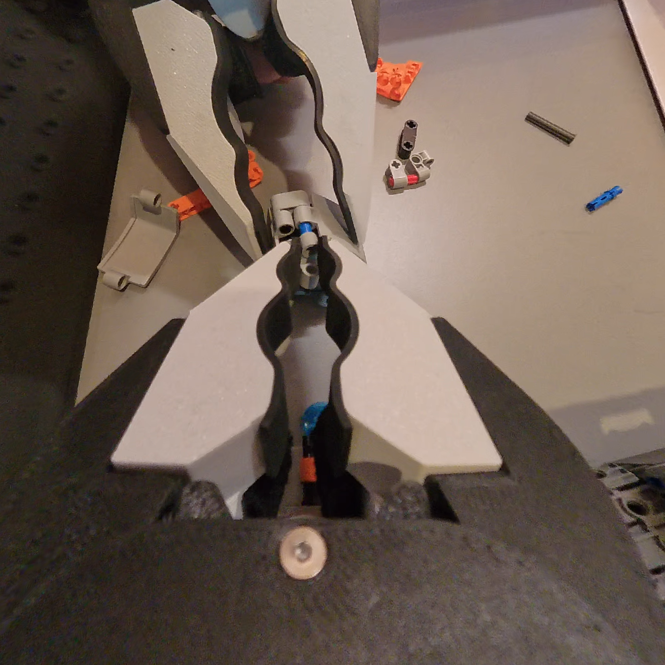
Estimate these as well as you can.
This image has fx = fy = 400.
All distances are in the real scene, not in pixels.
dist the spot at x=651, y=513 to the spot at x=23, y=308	22.9 centimeters
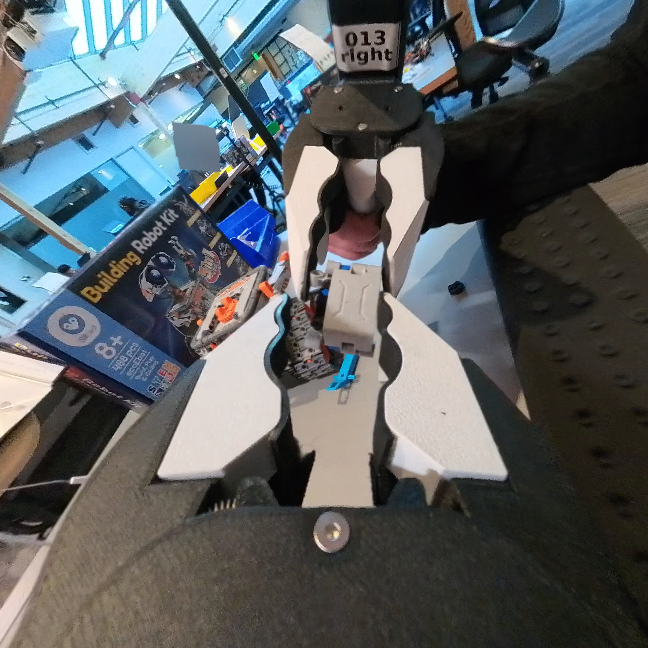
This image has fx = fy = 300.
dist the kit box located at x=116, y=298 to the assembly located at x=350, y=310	35.5 centimeters
